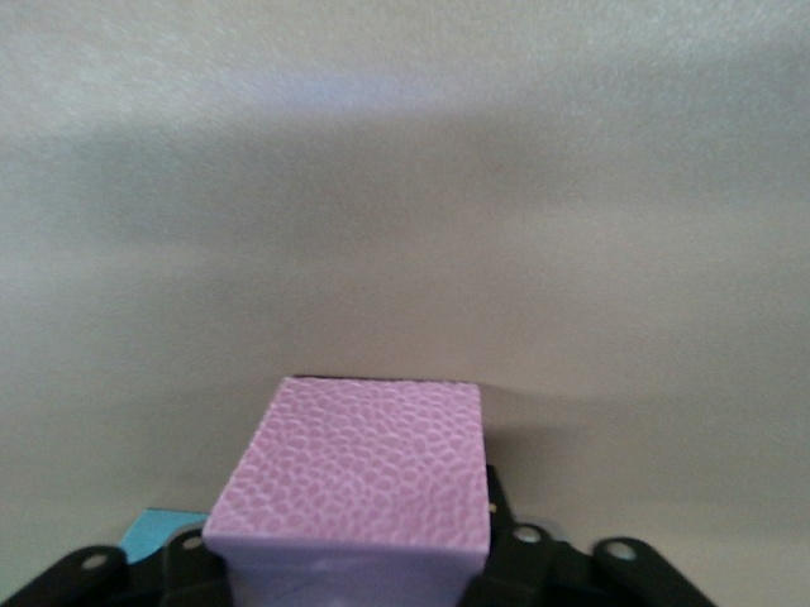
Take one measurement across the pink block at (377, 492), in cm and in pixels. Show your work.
True span: about 5.7 cm
Edge pixels: (223, 492), (486, 492)
Span in pixels = 486 - 223 = 263 px
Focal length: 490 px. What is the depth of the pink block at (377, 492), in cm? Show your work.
Depth = focal length * true span / span in pixels = 490 * 5.7 / 263 = 10.6 cm
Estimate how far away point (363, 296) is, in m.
0.138
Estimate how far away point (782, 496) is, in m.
0.150
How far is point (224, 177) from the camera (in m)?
0.129
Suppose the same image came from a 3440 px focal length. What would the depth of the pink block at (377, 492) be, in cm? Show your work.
Depth = focal length * true span / span in pixels = 3440 * 5.7 / 263 = 74.6 cm
